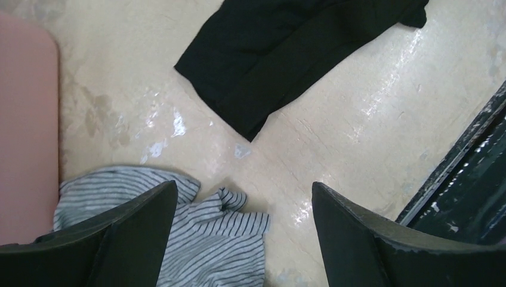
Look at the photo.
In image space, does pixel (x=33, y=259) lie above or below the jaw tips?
Below

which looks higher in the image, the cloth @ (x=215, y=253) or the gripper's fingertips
The gripper's fingertips

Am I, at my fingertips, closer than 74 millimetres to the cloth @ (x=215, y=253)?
No

